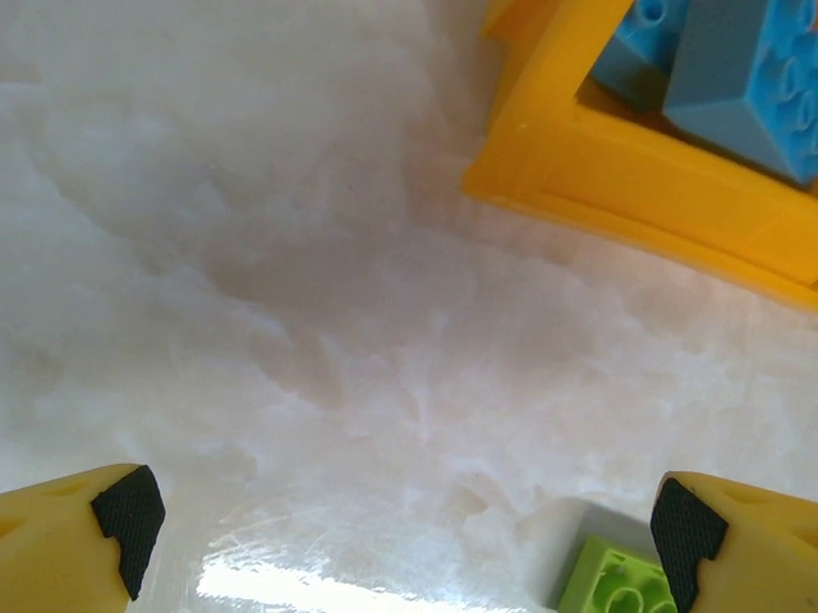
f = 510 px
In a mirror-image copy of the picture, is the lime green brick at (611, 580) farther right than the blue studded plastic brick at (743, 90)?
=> yes
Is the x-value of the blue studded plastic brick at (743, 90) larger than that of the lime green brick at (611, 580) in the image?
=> yes
